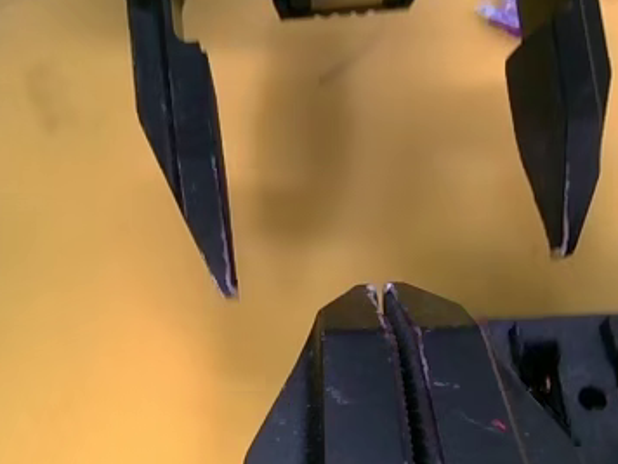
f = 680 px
<question>Compute the norm of the vector from the surface at (318, 4) to the surface at (203, 235). (Unit: cm) Just the number.</question>
<answer>6.9</answer>
<question>the depth at the surface at (318, 4) in cm? Just the number.</question>
<answer>17.4</answer>
<question>Need depth of the surface at (561, 171) from the camera. (Unit: cm) Just the number.</question>
<answer>15.0</answer>
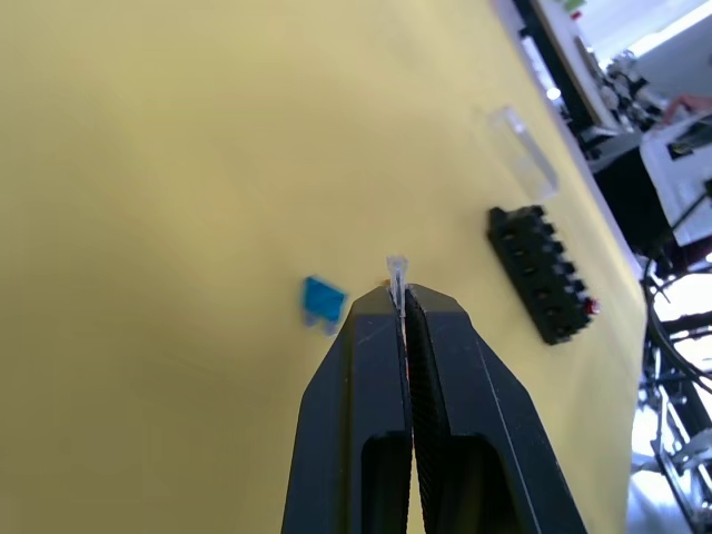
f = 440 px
<question>Compute the norm of the vector from the surface at (287, 275) to the surface at (545, 228). (Unit: cm) Just the number.</question>
<answer>21.1</answer>
<question>the depth at the surface at (316, 431) in cm? Just the number.</question>
<answer>6.1</answer>
<question>Need depth of the surface at (545, 228) from the camera. (Unit: cm) Just the number.</question>
<answer>29.6</answer>
